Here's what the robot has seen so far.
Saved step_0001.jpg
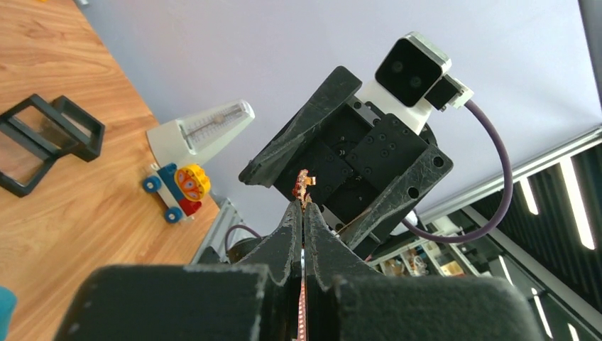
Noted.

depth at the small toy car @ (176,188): 52.8 cm
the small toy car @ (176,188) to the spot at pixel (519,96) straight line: 78.9 cm
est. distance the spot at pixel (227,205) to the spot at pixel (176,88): 30.4 cm
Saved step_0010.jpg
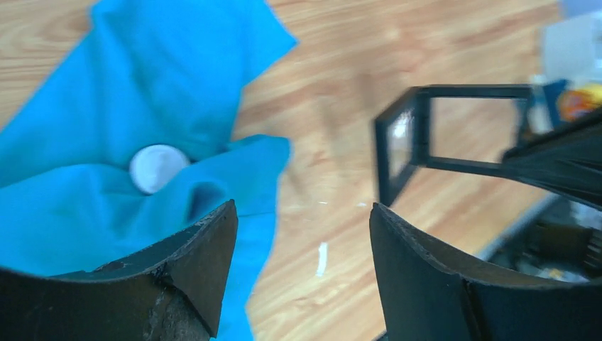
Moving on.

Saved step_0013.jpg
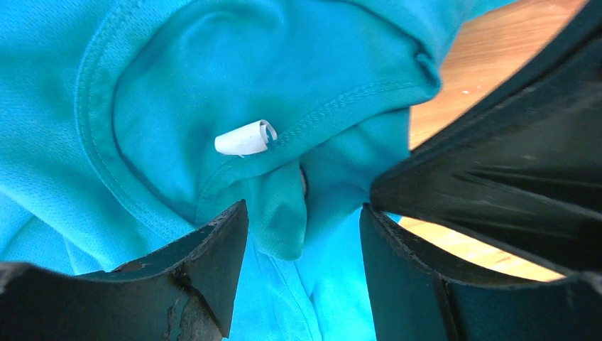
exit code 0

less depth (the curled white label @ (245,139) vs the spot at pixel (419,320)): the spot at pixel (419,320)
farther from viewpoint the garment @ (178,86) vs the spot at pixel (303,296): the spot at pixel (303,296)
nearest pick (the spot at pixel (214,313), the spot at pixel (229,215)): the spot at pixel (214,313)
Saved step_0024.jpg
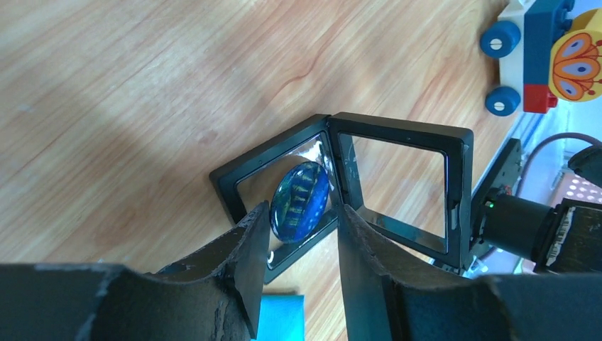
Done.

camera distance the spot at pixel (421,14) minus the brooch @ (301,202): 5.1 cm
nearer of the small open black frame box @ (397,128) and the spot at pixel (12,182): the spot at pixel (12,182)
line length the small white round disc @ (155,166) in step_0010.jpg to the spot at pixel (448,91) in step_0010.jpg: 22.2 cm
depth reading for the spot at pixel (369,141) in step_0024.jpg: 20.3 cm
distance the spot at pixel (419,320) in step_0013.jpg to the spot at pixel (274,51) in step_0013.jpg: 12.1 cm
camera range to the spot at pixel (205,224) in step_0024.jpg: 14.2 cm
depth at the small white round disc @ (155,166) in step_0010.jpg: 22.9 cm
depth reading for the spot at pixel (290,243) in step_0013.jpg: 15.0 cm
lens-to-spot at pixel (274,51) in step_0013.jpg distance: 14.1 cm
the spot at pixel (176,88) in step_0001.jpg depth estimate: 70.7 cm
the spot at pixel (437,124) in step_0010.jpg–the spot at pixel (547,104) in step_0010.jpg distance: 17.5 cm
